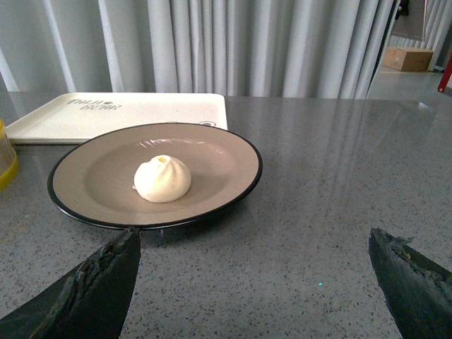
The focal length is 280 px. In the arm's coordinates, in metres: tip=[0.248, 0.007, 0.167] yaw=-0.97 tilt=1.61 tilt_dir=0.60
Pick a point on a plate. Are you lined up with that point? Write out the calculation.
Plate: pixel (219, 159)
Spot straight below the gripper: below the image
Gap right in the image ≈ -0.017 m
Gap up in the image ≈ 0.241 m
Image right, in the arm's axes = (cos(yaw), sin(yaw)) = (cos(-0.97), sin(-0.97)) = (0.565, -0.825)
Image up, in the arm's axes = (-sin(yaw), cos(yaw)) = (0.825, 0.565)
Move = gap right · image right + gap up · image up = -0.017 · (0.565, -0.825) + 0.241 · (0.825, 0.565) = (0.189, 0.150) m
Goal = tip + move = (0.248, 0.007) + (0.189, 0.150) = (0.437, 0.157) m
Length of the move = √(0.189² + 0.150²) = 0.241 m
Lined up (within 0.02 m)? 0.241 ≥ 0.02, so no
